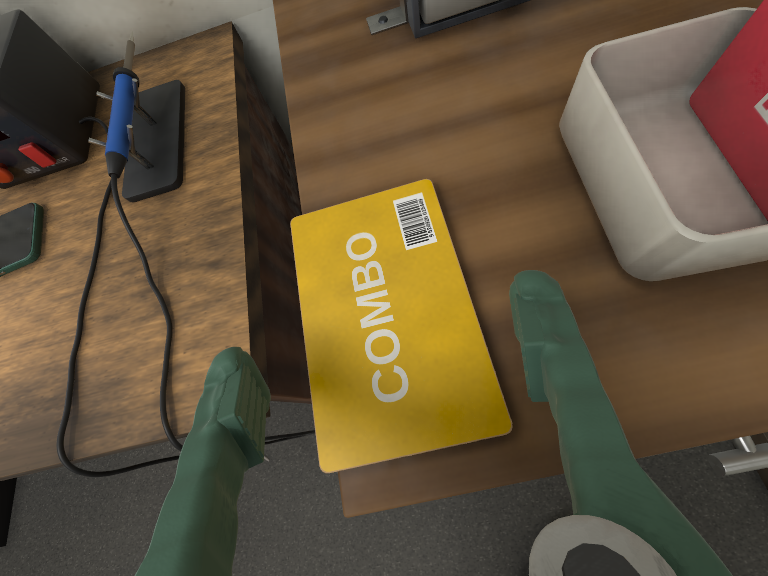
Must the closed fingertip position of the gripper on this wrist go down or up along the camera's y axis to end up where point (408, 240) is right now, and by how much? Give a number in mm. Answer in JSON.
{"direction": "up", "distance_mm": 47}

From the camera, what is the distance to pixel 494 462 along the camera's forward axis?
147mm

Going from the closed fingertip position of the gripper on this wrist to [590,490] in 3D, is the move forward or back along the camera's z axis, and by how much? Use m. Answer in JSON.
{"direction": "back", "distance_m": 0.078}

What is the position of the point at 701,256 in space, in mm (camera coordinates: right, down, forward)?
(125, -12, 132)

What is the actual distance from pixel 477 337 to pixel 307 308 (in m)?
0.089

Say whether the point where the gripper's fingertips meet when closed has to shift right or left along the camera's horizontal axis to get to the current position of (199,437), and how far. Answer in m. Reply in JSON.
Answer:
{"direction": "left", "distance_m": 0.052}

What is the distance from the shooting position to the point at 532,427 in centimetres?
14.9

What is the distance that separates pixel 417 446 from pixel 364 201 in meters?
0.133

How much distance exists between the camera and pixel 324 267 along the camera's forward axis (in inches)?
7.36

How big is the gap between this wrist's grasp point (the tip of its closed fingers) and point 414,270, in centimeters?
5.5

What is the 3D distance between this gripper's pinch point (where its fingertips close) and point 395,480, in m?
0.069

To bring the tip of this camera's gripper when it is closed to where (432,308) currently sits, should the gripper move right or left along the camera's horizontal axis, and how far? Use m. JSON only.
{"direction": "right", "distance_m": 0.025}

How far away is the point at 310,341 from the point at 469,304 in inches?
3.26

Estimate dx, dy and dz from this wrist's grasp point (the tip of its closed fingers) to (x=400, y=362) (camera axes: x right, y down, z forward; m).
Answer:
(0.009, 0.015, 0.027)

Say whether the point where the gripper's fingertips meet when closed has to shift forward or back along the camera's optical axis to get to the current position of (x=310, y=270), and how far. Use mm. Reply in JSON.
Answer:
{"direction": "forward", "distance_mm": 54}

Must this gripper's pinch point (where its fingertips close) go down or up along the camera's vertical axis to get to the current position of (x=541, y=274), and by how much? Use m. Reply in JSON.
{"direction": "up", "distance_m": 0.025}

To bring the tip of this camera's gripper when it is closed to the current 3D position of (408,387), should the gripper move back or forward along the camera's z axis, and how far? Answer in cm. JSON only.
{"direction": "forward", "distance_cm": 2.3}

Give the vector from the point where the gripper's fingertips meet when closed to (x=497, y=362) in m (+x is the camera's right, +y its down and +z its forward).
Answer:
(0.055, 0.015, 0.027)

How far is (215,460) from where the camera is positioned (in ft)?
0.293

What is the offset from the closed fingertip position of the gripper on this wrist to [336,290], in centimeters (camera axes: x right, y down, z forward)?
(-2.5, -1.9, 4.7)
